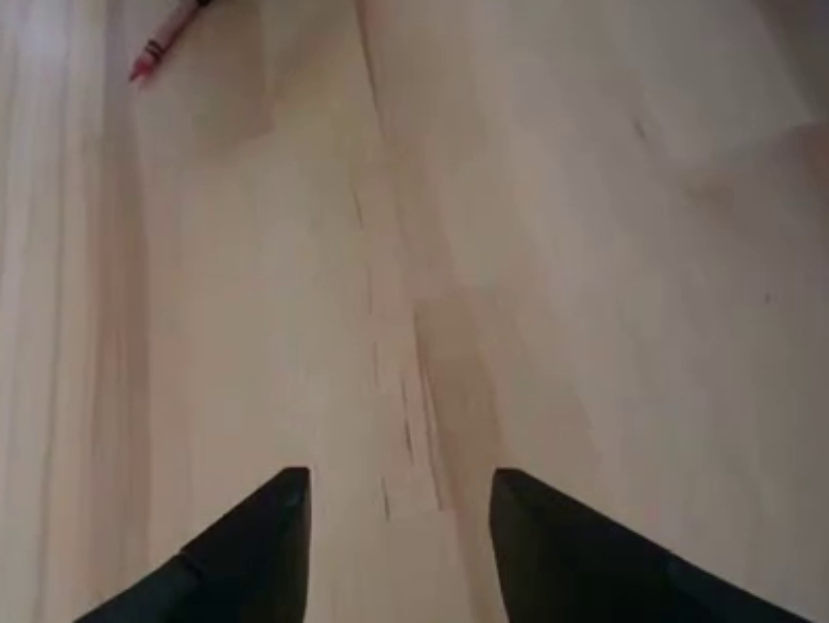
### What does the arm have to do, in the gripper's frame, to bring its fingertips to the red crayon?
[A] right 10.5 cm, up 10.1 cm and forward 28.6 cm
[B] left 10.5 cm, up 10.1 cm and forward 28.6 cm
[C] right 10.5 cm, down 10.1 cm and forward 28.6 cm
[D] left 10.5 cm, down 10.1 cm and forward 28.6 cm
B

